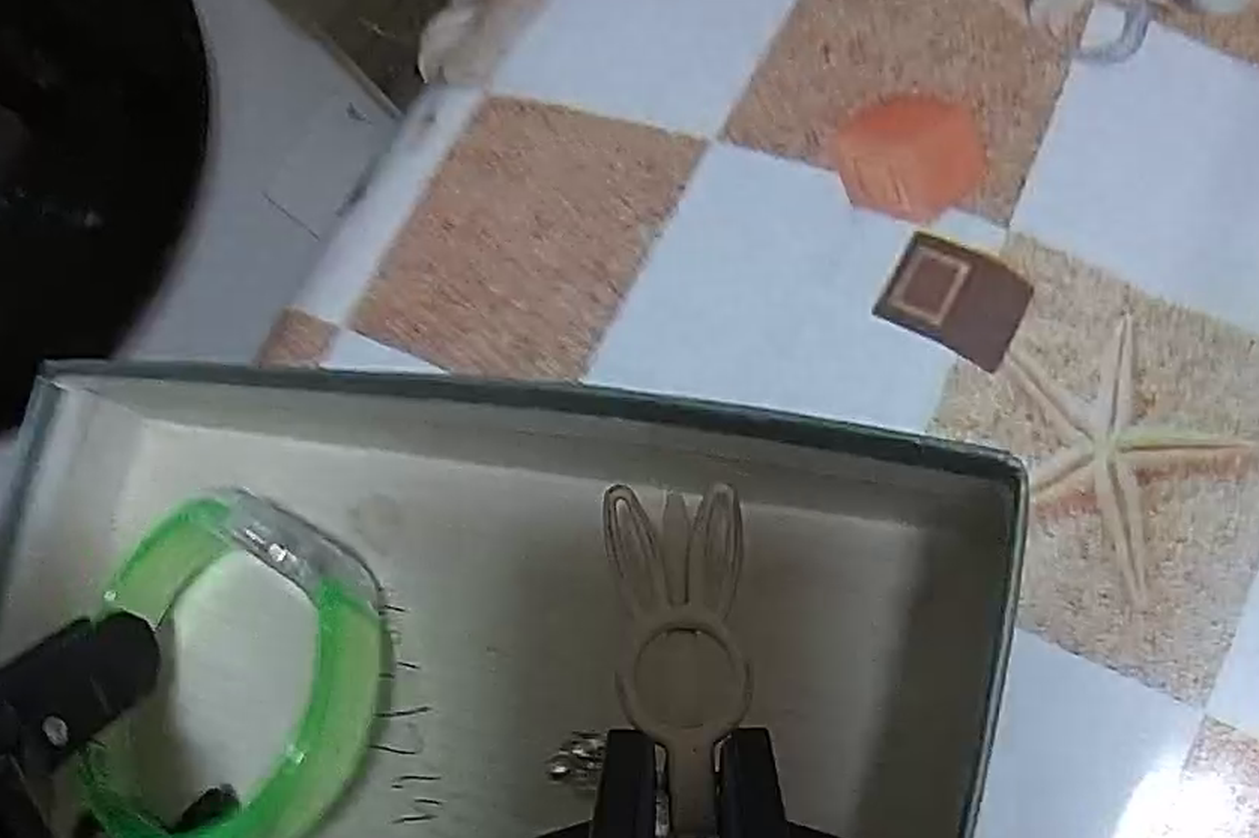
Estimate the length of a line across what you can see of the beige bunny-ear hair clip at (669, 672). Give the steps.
Physical span ≈ 2.0 cm
Edges: (616, 675), (749, 668)
Span in pixels = sqrt((749 - 616)^2 + (675 - 668)^2) = 133 px
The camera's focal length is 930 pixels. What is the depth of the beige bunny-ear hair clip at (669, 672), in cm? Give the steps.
Distance = focal length * physical span / span in pixels = 930 * 2.0 / 133 = 14.0 cm
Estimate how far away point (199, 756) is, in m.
0.179
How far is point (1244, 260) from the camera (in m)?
0.142
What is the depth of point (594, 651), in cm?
15.7
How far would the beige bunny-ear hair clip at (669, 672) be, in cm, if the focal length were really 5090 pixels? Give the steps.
Distance = focal length * physical span / span in pixels = 5090 * 2.0 / 133 = 76.5 cm
